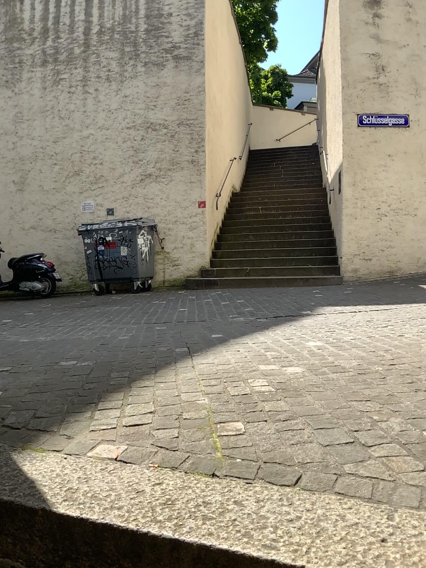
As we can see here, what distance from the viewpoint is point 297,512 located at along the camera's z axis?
1.11m

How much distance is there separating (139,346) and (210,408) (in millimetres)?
1355

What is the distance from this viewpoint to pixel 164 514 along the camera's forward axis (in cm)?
112

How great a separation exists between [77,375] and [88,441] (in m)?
0.86

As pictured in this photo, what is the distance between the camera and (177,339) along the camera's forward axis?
327cm

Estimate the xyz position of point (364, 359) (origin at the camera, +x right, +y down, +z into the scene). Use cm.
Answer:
(78, 40, 247)

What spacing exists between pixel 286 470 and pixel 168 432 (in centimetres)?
47

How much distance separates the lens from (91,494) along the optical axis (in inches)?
48.4

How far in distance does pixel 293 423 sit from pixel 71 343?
2.04 meters

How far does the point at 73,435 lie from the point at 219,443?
0.52 m

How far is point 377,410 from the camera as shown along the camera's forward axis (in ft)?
5.68

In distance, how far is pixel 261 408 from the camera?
1.81 m

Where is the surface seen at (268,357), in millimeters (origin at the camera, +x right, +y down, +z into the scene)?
(300, 411, 2600)

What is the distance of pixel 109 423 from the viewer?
5.66 ft

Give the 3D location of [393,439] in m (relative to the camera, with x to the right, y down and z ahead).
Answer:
(0.56, 0.49, 1.48)

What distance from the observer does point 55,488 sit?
128 cm

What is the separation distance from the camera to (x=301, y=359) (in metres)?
2.53

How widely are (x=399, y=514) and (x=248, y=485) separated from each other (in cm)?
37
